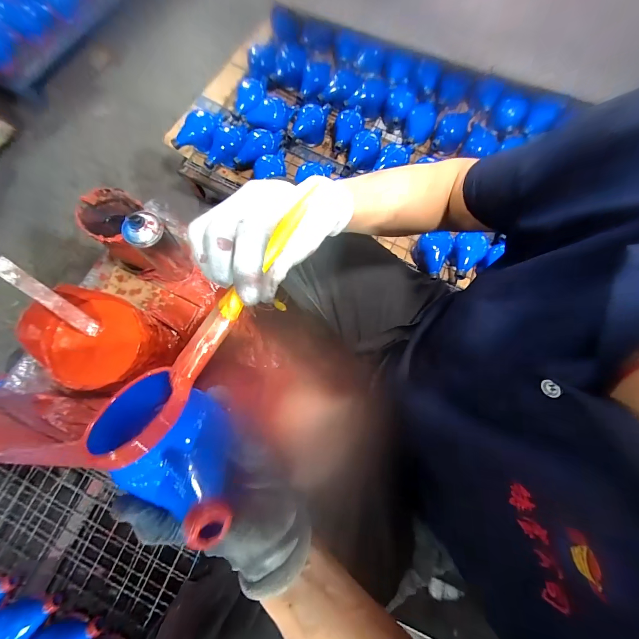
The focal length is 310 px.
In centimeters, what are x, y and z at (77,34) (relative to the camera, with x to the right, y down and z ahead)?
(-72.2, -85.2, 91.9)

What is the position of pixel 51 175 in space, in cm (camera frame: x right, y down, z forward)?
(-82.0, -44.0, 94.1)

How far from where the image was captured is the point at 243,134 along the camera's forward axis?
80.3 cm

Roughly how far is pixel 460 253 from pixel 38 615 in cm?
108.3

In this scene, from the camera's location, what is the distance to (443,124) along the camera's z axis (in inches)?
32.06

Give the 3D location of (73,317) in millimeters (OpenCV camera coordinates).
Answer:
(-399, -3, 498)

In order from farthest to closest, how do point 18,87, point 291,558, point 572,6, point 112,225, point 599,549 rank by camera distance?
point 572,6
point 18,87
point 112,225
point 291,558
point 599,549

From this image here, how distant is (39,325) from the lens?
0.487m

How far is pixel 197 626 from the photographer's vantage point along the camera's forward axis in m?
0.310

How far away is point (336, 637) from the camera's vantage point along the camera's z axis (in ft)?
0.771

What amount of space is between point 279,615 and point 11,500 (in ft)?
2.342

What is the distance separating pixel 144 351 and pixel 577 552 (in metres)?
0.554

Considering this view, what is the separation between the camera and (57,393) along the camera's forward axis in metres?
0.555

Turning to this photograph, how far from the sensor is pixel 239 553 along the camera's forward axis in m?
0.237

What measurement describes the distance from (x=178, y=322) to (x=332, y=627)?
1.693 ft

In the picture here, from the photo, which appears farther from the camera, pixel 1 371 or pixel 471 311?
pixel 1 371

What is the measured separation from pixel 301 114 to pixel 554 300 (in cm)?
86.1

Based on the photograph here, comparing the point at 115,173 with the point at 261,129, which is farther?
the point at 115,173

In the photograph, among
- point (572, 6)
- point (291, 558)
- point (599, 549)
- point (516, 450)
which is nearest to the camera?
point (599, 549)

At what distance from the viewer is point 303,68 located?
2.864ft

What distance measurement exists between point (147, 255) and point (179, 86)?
878 mm

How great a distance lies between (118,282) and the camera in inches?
24.76
